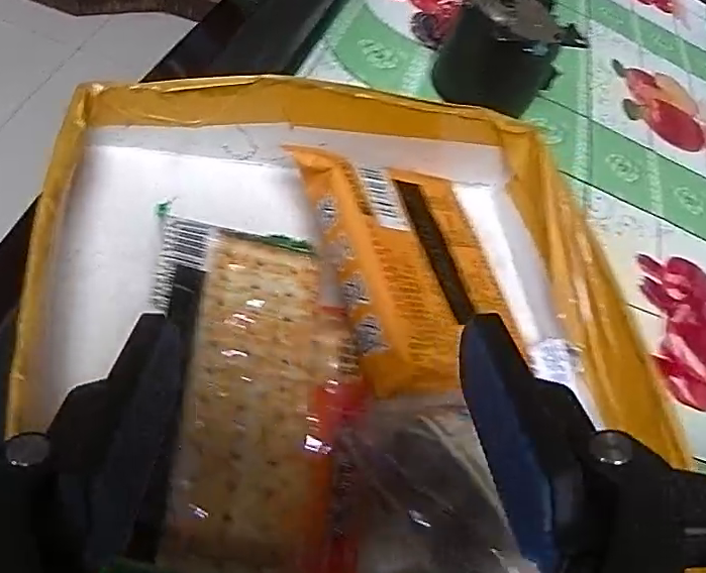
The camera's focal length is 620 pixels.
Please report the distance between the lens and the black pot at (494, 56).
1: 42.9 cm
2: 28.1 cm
2

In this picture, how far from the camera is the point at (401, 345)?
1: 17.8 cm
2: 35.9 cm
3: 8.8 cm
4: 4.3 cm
1

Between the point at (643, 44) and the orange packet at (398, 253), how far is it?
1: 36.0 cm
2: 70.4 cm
1

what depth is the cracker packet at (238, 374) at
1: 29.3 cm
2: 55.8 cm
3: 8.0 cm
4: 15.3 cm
4

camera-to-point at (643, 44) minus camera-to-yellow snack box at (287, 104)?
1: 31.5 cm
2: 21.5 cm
2

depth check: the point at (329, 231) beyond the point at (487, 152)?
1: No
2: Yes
1

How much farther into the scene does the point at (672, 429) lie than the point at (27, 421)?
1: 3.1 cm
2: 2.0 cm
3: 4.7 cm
3

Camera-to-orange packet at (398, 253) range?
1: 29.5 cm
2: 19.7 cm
2

